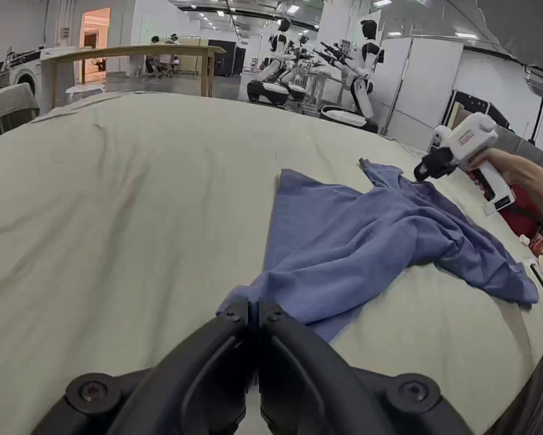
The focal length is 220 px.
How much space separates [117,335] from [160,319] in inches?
1.37

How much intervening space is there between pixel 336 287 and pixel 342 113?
2.58 meters

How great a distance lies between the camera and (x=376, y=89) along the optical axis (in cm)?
325.4

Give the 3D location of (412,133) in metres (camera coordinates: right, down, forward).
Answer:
(1.961, -1.102, 2.548)

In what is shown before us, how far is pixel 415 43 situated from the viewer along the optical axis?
6.973ft

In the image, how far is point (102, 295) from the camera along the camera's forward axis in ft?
0.44

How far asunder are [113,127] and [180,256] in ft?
1.47

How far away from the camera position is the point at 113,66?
14.006 feet

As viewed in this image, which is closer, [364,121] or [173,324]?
[173,324]

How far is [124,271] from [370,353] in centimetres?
21.7

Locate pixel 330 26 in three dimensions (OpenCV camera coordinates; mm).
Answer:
(1592, -4623, 4040)

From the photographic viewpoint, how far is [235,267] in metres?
0.20

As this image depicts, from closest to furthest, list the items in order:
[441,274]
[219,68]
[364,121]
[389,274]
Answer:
[389,274] < [441,274] < [364,121] < [219,68]

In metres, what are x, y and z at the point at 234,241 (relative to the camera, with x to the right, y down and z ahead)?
(-0.037, 0.024, 0.223)

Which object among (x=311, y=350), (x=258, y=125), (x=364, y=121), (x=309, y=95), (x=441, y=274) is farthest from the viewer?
(x=309, y=95)

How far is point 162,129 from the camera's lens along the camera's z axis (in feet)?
1.47

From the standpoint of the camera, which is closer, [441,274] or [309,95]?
[441,274]

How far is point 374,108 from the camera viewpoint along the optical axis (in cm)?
337.2

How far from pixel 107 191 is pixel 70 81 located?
8.606 feet

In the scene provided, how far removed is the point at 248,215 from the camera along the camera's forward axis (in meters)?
0.26

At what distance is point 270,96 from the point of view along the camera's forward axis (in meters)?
3.26

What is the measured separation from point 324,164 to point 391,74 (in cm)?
368.8

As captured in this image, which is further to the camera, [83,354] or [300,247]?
[300,247]
